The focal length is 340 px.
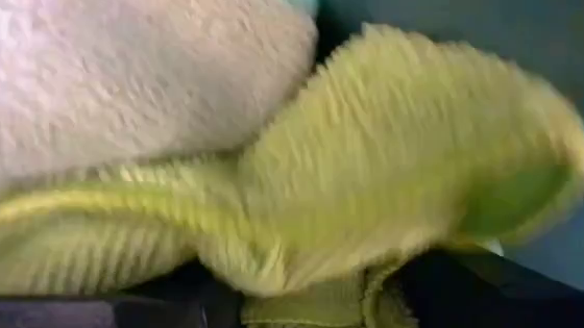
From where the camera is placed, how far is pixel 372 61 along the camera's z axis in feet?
0.258

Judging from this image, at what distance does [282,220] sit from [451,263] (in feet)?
0.123

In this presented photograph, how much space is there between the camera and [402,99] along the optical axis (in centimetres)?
7.6

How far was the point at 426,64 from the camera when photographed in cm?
7.6

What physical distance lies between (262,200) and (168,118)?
28mm

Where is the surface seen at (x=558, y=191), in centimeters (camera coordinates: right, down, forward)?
(5.8, 0.6, 7.1)

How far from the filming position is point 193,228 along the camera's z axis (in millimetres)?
70

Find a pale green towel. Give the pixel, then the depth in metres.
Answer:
(122,75), 0.076 metres

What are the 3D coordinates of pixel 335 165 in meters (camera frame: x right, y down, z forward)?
(0.010, 0.000, 0.077)

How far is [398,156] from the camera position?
75 millimetres

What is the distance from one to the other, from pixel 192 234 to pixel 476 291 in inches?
2.26

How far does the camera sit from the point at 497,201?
75mm

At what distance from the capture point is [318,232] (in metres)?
0.072

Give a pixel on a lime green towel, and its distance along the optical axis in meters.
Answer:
[404, 179], 0.075 meters

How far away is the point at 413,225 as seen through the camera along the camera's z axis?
7.7 centimetres

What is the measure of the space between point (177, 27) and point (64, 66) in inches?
1.01
